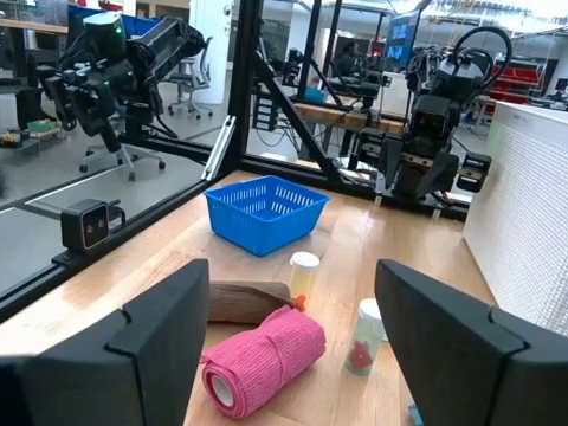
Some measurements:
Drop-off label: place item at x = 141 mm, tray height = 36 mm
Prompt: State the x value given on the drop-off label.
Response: The label gives an x value of 141 mm.

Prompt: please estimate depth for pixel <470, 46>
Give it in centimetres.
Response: From the look of it, pixel <470, 46> is 57.3 cm from the camera.

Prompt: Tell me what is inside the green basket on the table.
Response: The basket on the table is blue, not green, and it looks empty.

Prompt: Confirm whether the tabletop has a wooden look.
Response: Yes, it does.

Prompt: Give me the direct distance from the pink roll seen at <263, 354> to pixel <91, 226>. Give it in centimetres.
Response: The pink roll seen at <263, 354> and pixel <91, 226> are 25.6 cm apart.

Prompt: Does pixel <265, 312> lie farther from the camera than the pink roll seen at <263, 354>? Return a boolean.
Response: True

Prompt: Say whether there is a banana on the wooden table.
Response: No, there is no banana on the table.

